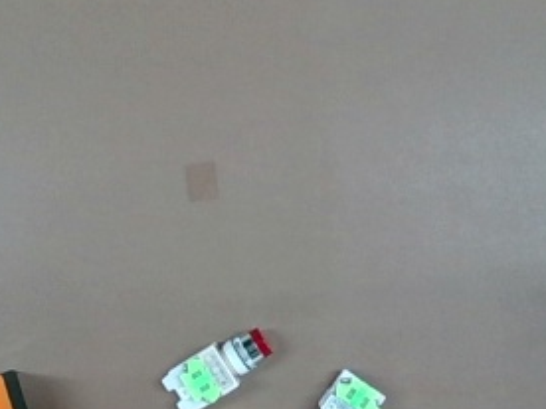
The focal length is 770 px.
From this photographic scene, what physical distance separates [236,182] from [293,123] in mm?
63

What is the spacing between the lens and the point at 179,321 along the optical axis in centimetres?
58.9

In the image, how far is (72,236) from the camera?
0.59m

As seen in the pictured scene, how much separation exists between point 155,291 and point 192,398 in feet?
0.29

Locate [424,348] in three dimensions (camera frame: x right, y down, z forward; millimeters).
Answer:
(116, 112, 589)

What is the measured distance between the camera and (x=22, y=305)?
59.0cm

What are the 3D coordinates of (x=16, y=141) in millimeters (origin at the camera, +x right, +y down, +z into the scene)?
(-202, -49, 601)

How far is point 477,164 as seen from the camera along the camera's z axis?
1.972 ft

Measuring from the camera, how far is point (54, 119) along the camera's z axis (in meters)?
0.60

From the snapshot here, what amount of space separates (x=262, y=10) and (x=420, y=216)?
0.20m

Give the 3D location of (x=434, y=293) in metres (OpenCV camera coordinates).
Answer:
(0.123, 0.069, 0.592)

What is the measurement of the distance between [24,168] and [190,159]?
13.1 centimetres

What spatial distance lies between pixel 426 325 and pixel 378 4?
24.9cm

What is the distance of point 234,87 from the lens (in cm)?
60.5

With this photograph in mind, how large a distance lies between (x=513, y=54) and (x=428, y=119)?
0.266 feet

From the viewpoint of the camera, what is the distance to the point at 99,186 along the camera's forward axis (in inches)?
23.56

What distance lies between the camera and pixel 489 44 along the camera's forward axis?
609 millimetres

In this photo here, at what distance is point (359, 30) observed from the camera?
610mm
